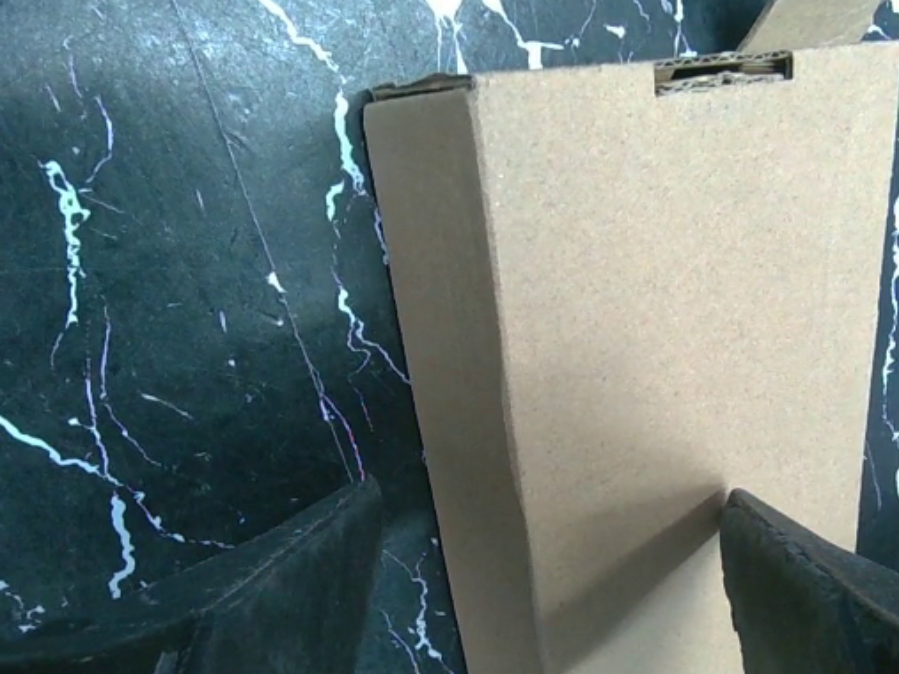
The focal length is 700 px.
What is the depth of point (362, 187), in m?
0.14
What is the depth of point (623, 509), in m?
0.13
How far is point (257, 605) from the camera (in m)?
0.09
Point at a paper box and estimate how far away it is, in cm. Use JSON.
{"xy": [635, 249], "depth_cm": 11.4}
